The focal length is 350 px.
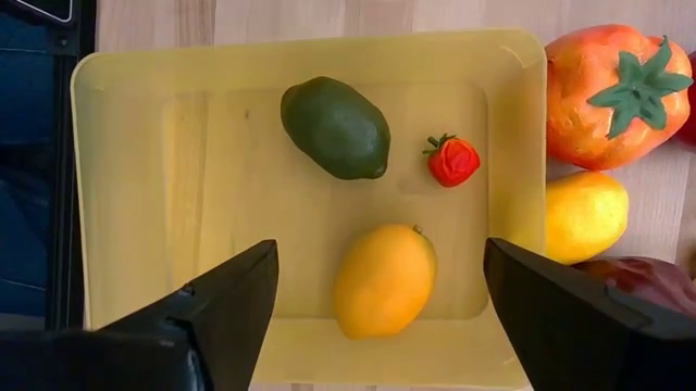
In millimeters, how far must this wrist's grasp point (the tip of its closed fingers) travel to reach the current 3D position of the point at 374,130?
116

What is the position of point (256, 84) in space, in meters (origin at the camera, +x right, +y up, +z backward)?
(-0.065, 0.080, -0.251)

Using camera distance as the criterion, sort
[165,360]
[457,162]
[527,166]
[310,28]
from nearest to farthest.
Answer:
[165,360] < [527,166] < [457,162] < [310,28]

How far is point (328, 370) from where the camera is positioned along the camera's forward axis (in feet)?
0.69

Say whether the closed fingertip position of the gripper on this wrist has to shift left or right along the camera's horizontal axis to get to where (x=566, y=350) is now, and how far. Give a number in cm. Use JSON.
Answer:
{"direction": "right", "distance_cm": 3.5}

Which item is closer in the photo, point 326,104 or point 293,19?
point 326,104

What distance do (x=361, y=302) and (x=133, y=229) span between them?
169 millimetres

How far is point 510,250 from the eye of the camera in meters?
0.09

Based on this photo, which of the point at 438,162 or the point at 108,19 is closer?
the point at 438,162

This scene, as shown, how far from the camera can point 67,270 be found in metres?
0.28

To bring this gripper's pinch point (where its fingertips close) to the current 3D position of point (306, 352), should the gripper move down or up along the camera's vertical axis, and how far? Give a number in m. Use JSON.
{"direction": "down", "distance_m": 0.082}

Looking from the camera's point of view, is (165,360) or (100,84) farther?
(100,84)

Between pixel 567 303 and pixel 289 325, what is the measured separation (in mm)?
220

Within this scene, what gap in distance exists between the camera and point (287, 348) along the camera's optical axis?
0.756 feet

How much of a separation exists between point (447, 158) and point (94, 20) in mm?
278

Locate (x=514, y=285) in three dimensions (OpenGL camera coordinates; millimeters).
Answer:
(43, -23, -90)

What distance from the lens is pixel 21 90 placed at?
26.3 centimetres

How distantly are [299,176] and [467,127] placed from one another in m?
0.12

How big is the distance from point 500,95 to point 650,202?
0.412 feet

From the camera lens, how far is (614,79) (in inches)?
6.89

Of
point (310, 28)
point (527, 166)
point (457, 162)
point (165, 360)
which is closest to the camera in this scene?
point (165, 360)

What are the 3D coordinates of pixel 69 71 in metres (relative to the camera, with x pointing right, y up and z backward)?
(-0.210, 0.094, -0.263)

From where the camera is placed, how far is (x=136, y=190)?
251 millimetres

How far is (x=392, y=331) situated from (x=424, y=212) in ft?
0.28

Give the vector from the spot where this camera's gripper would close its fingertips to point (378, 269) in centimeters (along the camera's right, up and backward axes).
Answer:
(0.8, -2.5, -9.7)

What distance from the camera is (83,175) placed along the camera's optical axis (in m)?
0.20

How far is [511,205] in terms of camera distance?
22.0 centimetres
